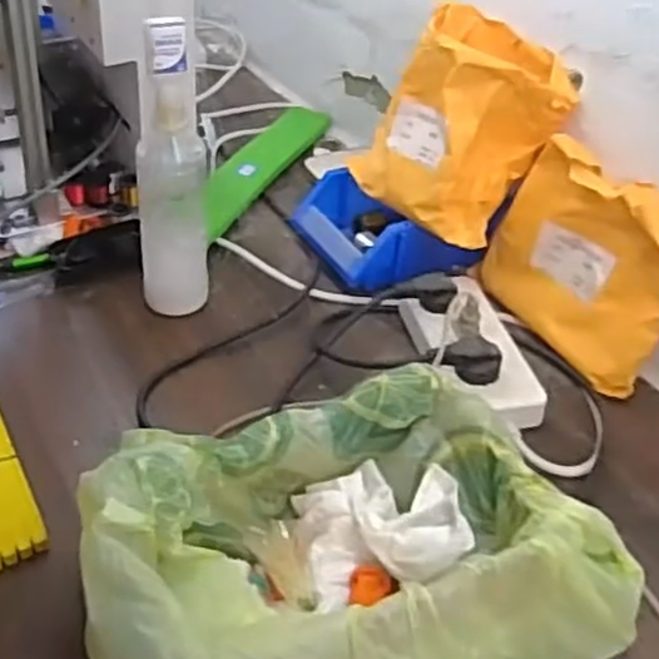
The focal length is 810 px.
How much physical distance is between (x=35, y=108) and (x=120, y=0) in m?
0.14

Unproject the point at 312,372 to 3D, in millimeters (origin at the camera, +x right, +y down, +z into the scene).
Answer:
(-19, 34, 715)

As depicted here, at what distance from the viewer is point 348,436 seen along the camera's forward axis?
1.804 feet

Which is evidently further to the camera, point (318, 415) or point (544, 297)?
point (544, 297)

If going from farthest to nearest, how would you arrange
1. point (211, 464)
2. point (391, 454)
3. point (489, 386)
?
point (489, 386) > point (391, 454) > point (211, 464)

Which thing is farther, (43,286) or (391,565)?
(43,286)

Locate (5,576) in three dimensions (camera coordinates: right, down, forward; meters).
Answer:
(-0.221, 0.167, 0.549)

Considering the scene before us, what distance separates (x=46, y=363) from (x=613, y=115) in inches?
20.50

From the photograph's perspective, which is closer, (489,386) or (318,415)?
(318,415)

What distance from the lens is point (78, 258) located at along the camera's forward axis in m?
0.79

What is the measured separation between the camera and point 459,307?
71.2 centimetres

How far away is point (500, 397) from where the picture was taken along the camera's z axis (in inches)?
27.61

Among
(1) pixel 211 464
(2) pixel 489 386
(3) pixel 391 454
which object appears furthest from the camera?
(2) pixel 489 386

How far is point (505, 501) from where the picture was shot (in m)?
0.54

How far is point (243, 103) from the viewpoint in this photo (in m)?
1.08

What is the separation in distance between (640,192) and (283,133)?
1.532 ft

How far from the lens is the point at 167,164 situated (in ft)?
2.15

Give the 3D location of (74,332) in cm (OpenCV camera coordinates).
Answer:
(-23.7, 0.3, 73.0)

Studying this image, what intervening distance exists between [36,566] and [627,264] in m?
0.50

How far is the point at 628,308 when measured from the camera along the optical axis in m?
0.71

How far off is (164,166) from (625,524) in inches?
16.95

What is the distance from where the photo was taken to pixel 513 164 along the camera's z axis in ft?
2.49

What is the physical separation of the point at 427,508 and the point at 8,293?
453 mm
